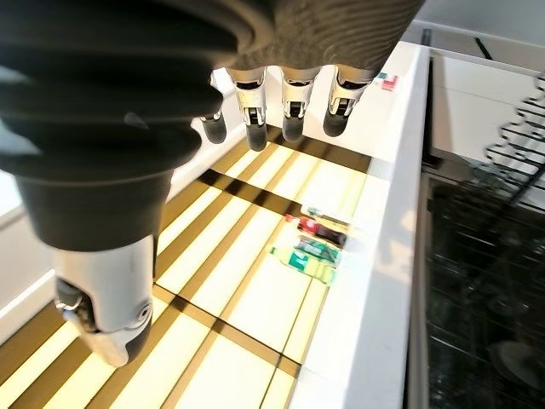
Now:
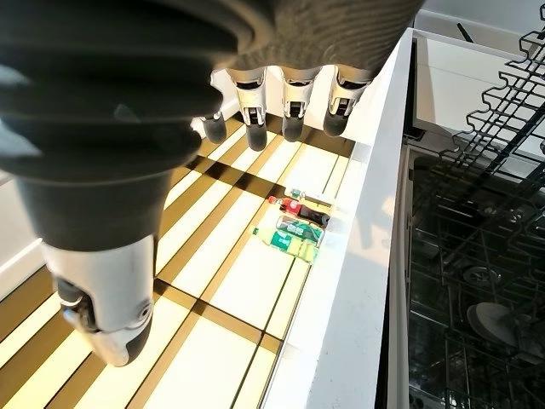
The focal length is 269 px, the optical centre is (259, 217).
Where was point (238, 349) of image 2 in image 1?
[255, 370]
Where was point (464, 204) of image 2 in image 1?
[486, 233]
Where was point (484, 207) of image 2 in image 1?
[507, 237]
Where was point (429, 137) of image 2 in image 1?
[448, 166]
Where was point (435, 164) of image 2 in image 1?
[454, 193]
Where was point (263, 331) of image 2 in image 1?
[281, 353]
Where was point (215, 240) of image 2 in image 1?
[234, 258]
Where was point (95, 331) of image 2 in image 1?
on the gripper
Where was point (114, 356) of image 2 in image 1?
on the gripper
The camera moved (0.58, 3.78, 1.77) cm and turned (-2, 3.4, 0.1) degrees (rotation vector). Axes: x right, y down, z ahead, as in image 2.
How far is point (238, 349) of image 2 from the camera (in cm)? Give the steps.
Same point in image 1: (255, 370)
Lens distortion: small
With the camera's turn undone = (255, 370) rotated by (2, -3.4, -0.1) degrees = (239, 358)
Parallax in y = 358 - 349 = 9 px, too small to triangulate
Estimated depth ≈ 89.7 cm
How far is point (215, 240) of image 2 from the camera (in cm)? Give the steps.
Same point in image 1: (234, 258)
Lens distortion: small
With the camera's turn undone = (234, 258) rotated by (2, -3.4, -0.1) degrees = (218, 249)
Parallax in y = 249 - 240 = 9 px, too small to triangulate
Estimated depth ≈ 111.8 cm
